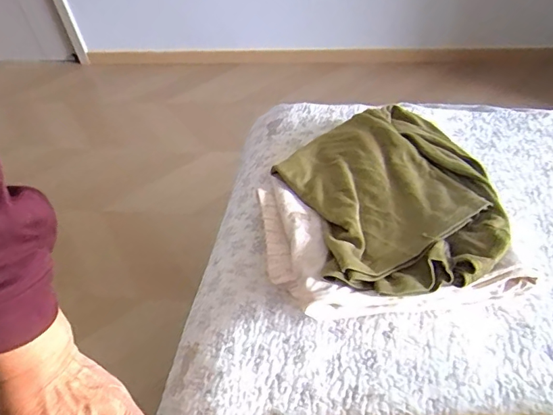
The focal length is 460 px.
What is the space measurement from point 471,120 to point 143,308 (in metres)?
0.93

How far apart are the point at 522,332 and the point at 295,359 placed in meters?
0.21

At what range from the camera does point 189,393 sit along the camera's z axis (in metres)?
0.43

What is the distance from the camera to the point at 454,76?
2.20 m

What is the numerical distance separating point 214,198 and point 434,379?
1.27 metres

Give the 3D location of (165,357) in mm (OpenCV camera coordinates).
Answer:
(-278, 376, 1162)

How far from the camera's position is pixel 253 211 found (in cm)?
57.0

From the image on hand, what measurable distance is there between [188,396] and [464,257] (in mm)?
278

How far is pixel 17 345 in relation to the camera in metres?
0.34

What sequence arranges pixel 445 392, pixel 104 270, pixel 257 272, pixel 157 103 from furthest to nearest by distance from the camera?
pixel 157 103
pixel 104 270
pixel 257 272
pixel 445 392

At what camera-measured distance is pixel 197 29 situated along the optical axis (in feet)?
5.83

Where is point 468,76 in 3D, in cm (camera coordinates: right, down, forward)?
(91.3, -62.4, 219.5)

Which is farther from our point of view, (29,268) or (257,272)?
(257,272)

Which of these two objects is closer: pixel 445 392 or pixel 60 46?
pixel 445 392

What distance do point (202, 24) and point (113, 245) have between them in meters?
0.92

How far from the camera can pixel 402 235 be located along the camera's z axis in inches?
17.58

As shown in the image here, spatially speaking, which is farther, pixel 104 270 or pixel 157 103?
pixel 157 103

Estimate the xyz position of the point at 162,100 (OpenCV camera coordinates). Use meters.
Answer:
(-0.506, -0.476, 2.054)

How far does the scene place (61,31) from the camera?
2.10m

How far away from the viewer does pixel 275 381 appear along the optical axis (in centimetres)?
41.8

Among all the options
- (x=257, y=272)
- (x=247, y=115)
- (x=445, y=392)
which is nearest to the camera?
(x=445, y=392)

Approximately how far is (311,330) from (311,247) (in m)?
0.08

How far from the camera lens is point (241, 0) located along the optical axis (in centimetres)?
153.8
